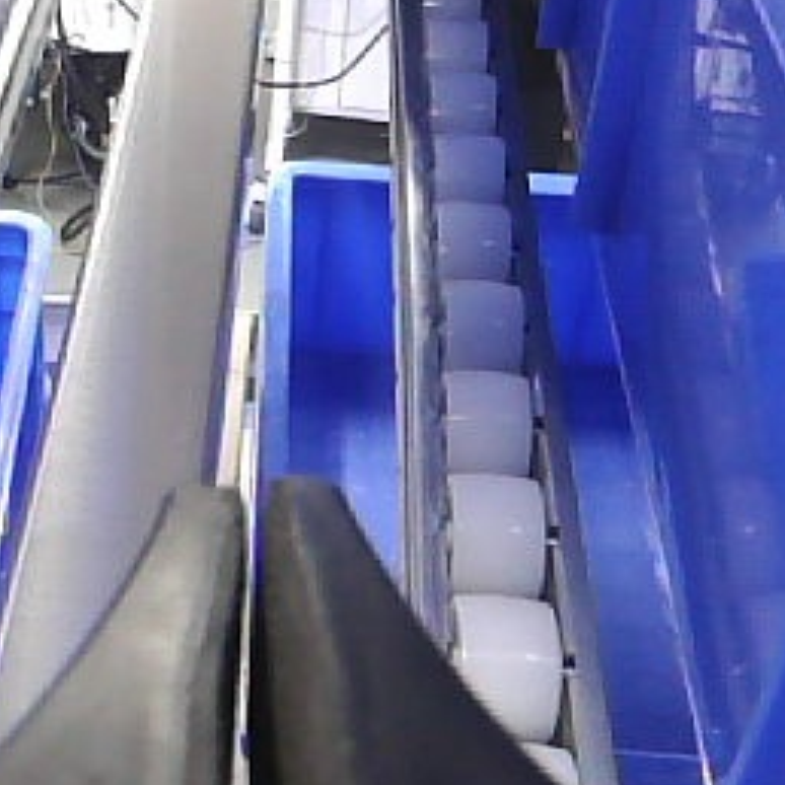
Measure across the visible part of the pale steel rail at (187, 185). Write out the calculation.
Real size ≈ 3.8 cm
Edges: (108, 168), (241, 197)
Size in the image = √((241 - 108)² + (197 - 168)²) = 136 px
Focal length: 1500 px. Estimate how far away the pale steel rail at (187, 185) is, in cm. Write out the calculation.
Depth = focal length × real size / size in the image = 1500 × 3.8 / 136 = 41.9 cm
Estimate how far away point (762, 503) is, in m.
0.28
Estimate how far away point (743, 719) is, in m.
0.28
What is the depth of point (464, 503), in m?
0.36
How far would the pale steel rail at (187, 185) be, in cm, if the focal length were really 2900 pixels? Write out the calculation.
Depth = focal length × real size / size in the image = 2900 × 3.8 / 136 = 81.0 cm
